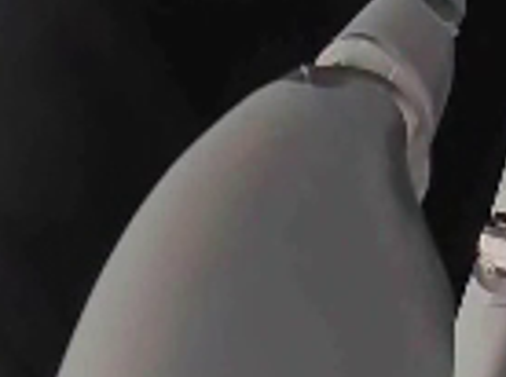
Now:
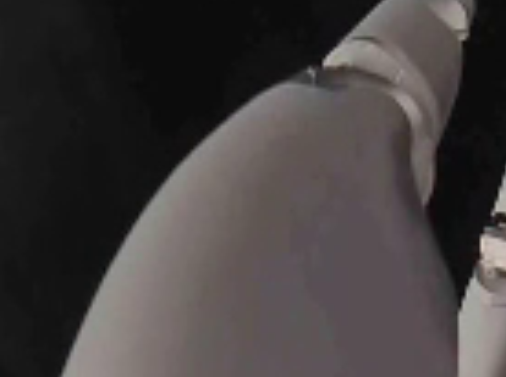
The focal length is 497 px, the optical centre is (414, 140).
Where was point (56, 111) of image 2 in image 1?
[93, 136]
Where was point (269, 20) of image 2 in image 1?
[306, 40]
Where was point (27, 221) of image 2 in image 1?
[66, 245]
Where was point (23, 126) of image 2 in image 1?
[60, 151]
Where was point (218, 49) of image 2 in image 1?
[255, 71]
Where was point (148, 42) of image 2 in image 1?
[184, 65]
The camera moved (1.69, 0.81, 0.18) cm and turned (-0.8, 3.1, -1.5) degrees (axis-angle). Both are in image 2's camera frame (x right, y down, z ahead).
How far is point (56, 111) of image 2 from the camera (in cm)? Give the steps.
Match in image 1: (93, 136)
Lens distortion: too large to triangulate
Depth ≈ 66.9 cm
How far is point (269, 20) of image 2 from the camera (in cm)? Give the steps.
Match in image 1: (306, 40)
Lens distortion: too large to triangulate
Depth ≈ 65.2 cm
